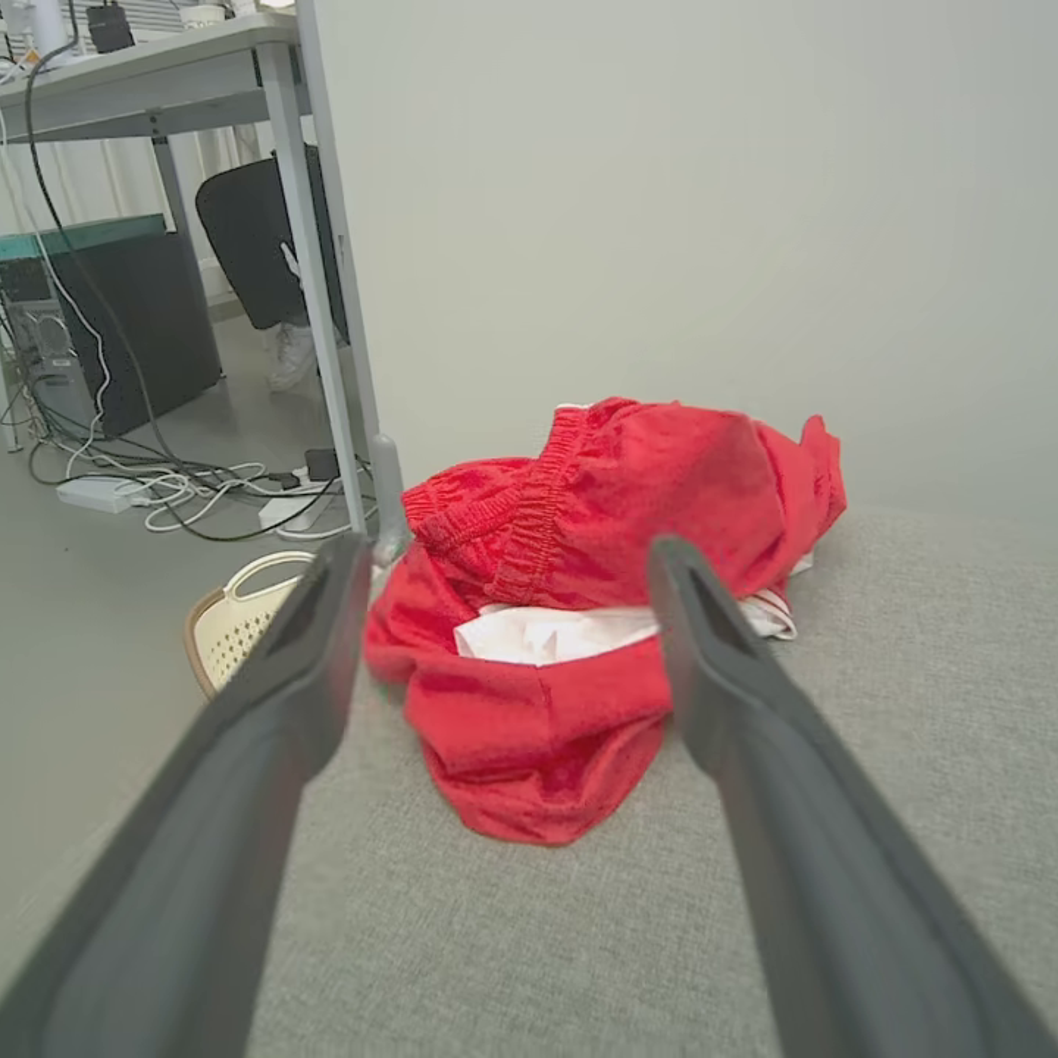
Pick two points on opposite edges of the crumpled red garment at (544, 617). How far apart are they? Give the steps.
True span: about 17.6 cm
Edge pixels: (419, 740), (749, 418)
Apparent span = sqrt((749 - 419)^2 + (740 - 418)^2) = 461 px
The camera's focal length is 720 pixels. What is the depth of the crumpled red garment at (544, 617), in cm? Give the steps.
Depth = focal length * true span / apparent span = 720 * 17.6 / 461 = 27.5 cm
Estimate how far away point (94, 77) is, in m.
1.045
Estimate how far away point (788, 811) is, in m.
0.064
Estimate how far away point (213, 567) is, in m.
1.214
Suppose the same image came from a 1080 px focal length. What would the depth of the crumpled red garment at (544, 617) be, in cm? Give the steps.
Depth = focal length * true span / apparent span = 1080 * 17.6 / 461 = 41.2 cm
